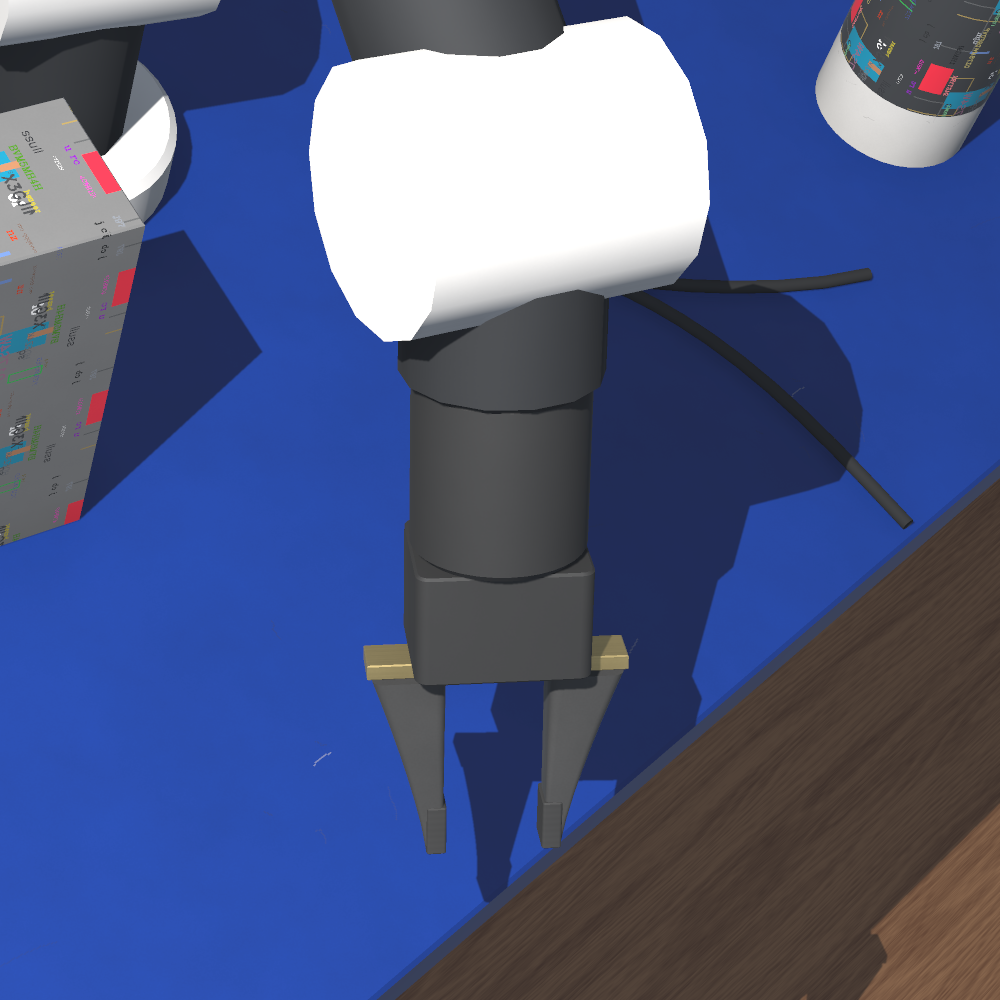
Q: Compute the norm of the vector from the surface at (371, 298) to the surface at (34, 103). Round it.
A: 0.39 m
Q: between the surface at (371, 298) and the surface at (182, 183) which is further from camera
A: The surface at (182, 183)
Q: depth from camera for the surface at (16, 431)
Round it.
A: 1.12 m
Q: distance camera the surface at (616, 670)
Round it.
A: 1.00 m
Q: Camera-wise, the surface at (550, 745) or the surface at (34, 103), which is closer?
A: The surface at (550, 745)
